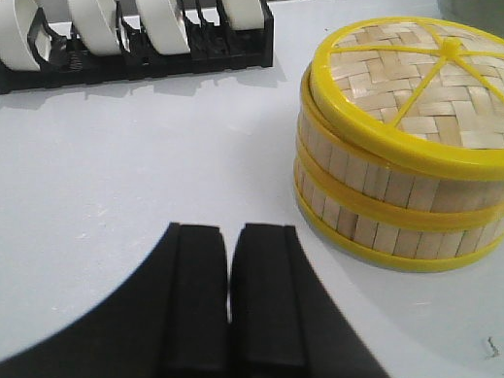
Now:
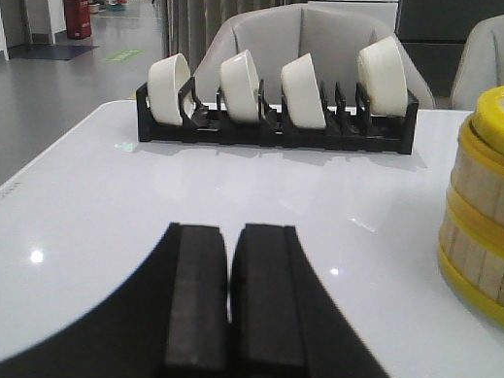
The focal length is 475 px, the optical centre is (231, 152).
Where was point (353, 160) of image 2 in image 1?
[221, 83]
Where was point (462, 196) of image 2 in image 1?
[306, 149]
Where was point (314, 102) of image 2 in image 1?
[174, 30]
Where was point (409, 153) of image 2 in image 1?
[270, 65]
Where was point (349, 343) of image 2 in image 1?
on the gripper
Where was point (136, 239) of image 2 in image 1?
[20, 226]
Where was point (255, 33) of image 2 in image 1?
out of view
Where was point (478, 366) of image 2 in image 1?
hidden
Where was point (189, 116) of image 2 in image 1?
[46, 56]
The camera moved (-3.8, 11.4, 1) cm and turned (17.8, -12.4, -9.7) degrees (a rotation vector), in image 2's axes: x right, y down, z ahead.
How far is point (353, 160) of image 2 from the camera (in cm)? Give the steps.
Match in image 1: (221, 83)
Lens distortion: small
Without the rotation = (221, 83) rotated by (-17.8, 12.4, 9.7) degrees = (325, 240)
Parallax in y = 240 - 160 = 80 px
Pixels from centre = 240 - 152 = 88 px
Depth = (focal length · move down - pixels from centre · move ahead) / parallax = (475 · 11.4 - 88 · 1) / 80 = (5415 - 88) / 80 = 5327 / 80 = 66.6 cm
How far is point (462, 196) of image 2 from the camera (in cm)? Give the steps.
Match in image 1: (306, 149)
Lens distortion: small
Without the rotation = (306, 149) rotated by (-17.8, 12.4, 9.7) degrees = (410, 330)
Parallax in y = 330 - 196 = 134 px
Pixels from centre = 330 - 152 = 178 px
Depth = (focal length · move down - pixels from centre · move ahead) / parallax = (475 · 11.4 - 178 · 1) / 134 = (5415 - 178) / 134 = 5237 / 134 = 39.1 cm
